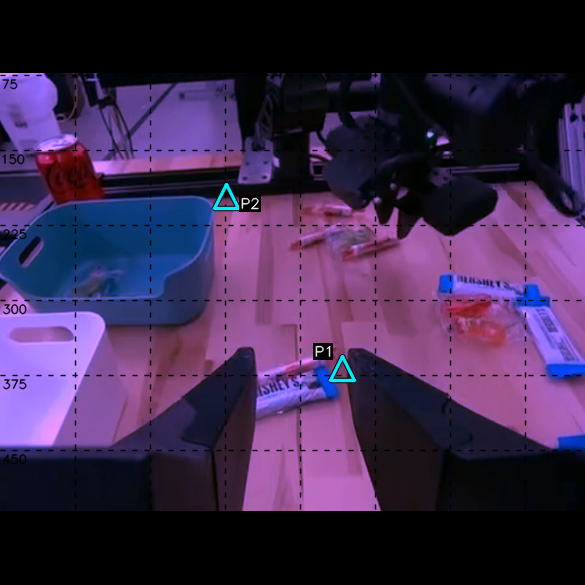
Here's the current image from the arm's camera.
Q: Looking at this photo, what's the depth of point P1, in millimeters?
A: Approx. 355 mm.
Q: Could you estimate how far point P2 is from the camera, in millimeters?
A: Approx. 611 mm.
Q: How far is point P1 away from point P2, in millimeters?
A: Approx. 366 mm.
